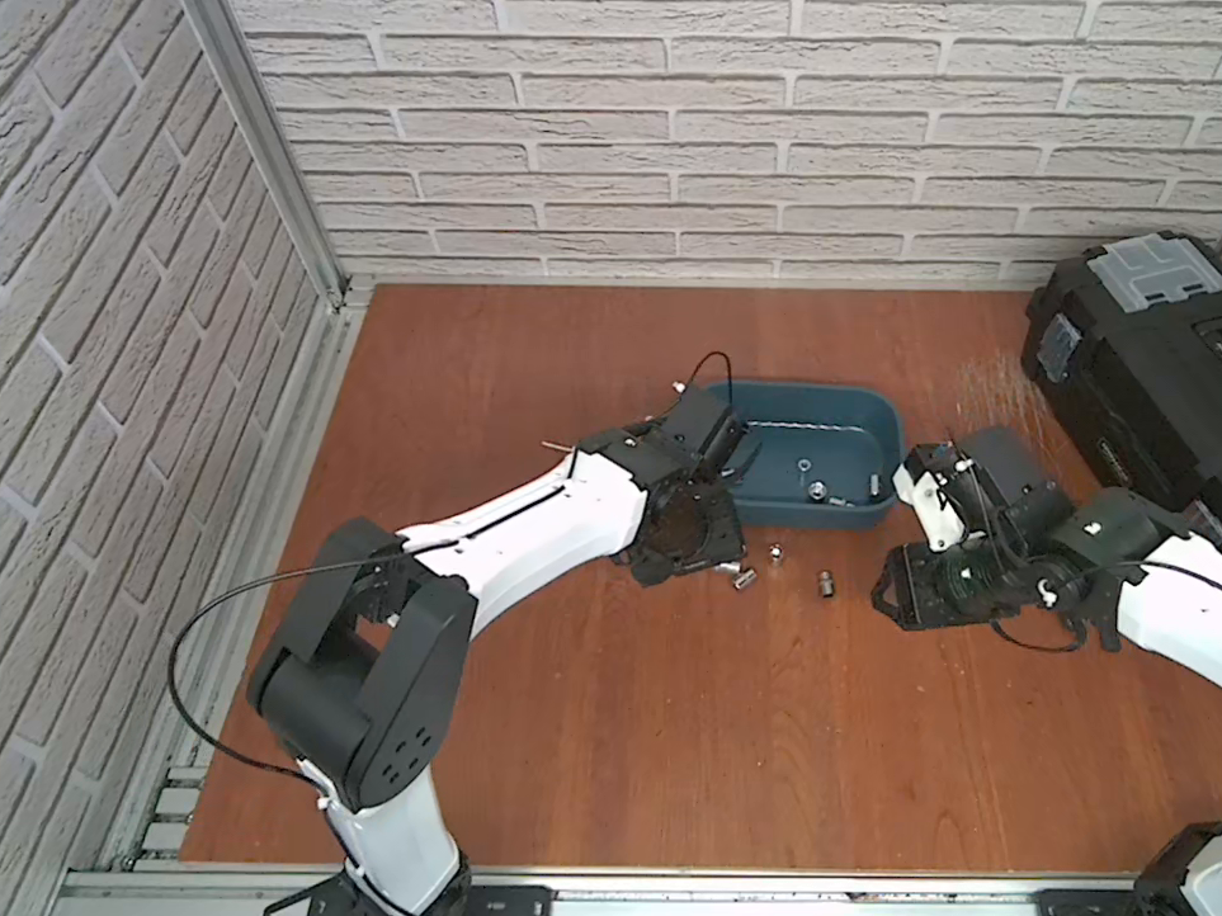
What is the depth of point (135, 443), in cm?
85.5
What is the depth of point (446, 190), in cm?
115.8
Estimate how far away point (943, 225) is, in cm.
119.4
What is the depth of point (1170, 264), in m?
1.007
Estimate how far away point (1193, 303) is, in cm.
97.4
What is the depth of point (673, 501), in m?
0.673
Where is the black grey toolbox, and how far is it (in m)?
(1165, 376), 0.930 m
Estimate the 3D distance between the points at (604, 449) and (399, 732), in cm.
24.8
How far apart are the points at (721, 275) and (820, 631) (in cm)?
52.5
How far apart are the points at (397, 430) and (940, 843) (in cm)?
73.0
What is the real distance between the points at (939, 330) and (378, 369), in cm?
71.4
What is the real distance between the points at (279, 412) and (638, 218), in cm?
51.1
